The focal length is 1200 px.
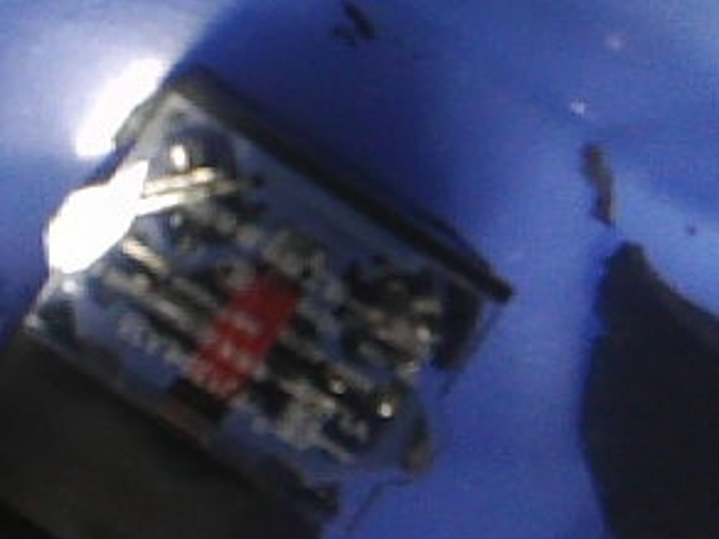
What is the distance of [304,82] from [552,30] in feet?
0.09

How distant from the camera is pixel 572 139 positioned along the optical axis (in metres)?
0.13

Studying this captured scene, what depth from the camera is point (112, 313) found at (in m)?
0.10

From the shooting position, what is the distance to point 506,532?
138mm

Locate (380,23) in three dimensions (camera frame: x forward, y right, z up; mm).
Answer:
(122, 2, 25)

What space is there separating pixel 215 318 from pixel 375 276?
14mm

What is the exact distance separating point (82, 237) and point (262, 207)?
15mm

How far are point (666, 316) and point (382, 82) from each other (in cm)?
3.5

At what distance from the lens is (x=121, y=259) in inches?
3.90

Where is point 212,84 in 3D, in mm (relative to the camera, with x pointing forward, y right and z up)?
(100, -12, 15)

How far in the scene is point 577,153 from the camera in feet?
0.42

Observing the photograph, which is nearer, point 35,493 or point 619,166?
point 35,493

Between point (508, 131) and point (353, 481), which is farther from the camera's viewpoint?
point (508, 131)

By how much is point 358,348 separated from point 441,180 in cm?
3.1

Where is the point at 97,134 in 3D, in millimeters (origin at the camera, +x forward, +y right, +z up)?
(124, -27, 14)

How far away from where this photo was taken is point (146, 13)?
12.1cm

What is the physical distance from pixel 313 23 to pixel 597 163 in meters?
0.03

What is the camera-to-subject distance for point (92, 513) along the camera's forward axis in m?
0.10

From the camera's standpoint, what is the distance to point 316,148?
0.11 meters

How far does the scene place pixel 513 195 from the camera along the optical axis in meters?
0.13

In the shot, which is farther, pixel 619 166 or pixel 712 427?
pixel 619 166
